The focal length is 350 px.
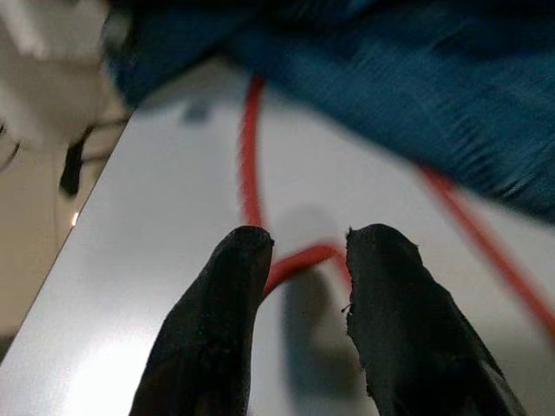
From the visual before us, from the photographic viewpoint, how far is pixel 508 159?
11.9cm

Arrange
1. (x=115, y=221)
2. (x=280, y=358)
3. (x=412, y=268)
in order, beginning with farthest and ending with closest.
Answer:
(x=115, y=221) > (x=280, y=358) > (x=412, y=268)

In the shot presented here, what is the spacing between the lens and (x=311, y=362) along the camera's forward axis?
0.106 meters

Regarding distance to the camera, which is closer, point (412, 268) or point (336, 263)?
point (412, 268)

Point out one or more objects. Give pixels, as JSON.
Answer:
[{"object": "red wire", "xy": [251, 165]}]

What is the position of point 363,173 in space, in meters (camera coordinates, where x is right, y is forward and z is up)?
(0.035, 0.140, 0.013)

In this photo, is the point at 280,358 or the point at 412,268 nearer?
the point at 412,268

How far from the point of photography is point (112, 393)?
0.107 metres

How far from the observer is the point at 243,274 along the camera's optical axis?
75 mm

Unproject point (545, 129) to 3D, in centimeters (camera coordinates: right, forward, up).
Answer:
(9.6, 12.2, 2.7)

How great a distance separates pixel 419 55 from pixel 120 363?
15.7cm

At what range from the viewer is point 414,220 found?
12.9 cm

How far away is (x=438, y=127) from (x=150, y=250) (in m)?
0.117

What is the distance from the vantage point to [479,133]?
124 millimetres

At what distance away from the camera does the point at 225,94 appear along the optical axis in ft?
0.551

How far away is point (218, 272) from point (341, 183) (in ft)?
0.258

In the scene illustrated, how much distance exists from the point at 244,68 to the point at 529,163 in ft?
0.421

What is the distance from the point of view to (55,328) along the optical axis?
4.67 inches
